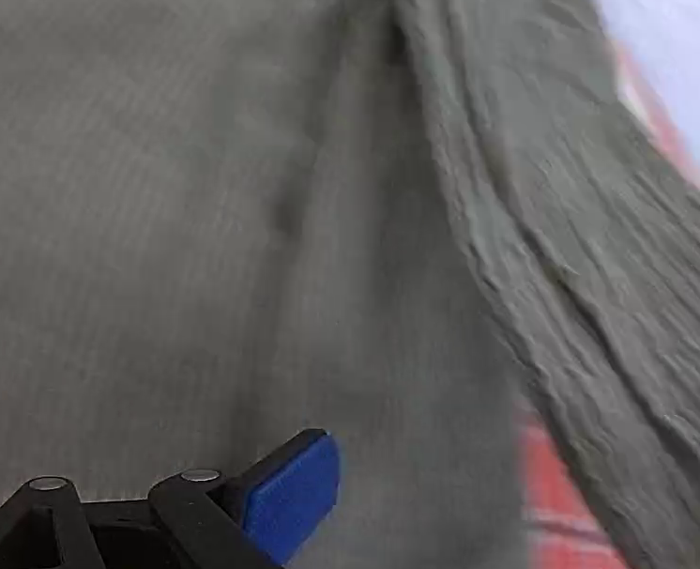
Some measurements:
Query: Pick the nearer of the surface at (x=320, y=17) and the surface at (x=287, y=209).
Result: The surface at (x=287, y=209)
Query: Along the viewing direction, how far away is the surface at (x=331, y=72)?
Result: Approximately 24.2 centimetres
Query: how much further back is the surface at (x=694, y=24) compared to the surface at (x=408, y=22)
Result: Approximately 30.5 centimetres
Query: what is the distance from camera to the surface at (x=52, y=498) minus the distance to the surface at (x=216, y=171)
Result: Approximately -10.3 centimetres
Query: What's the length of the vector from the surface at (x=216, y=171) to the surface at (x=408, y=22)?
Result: Approximately 11.1 centimetres
